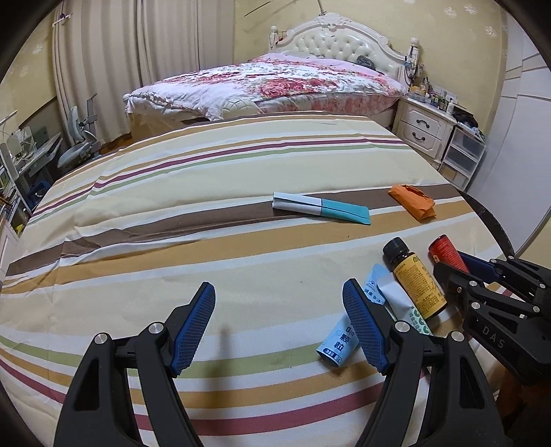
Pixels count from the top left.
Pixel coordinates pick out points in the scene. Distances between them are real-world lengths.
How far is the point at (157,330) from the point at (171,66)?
2.992 metres

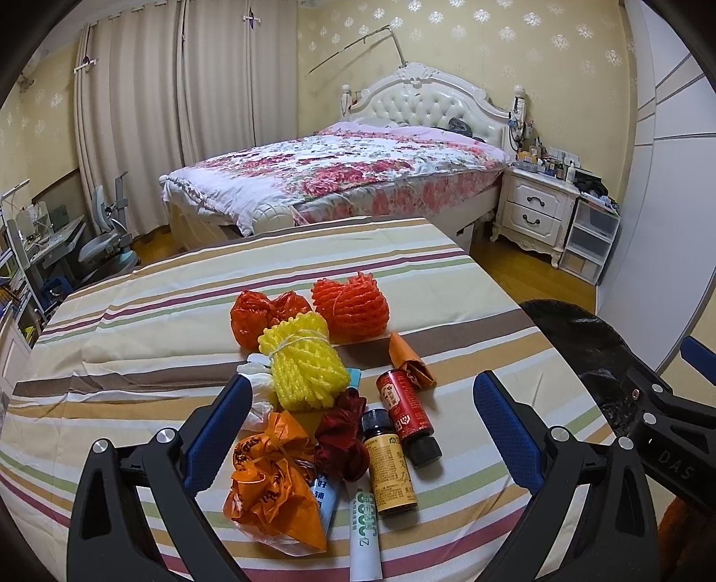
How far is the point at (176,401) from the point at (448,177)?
1.150 metres

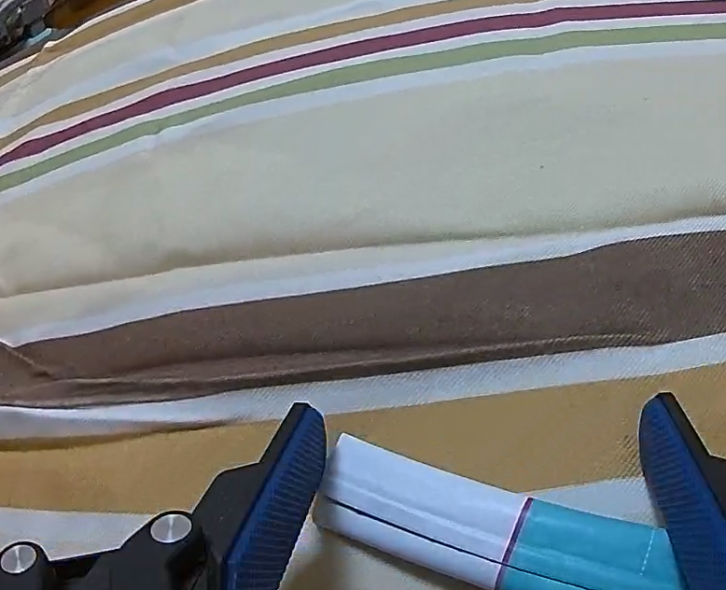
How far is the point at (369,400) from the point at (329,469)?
0.020 metres

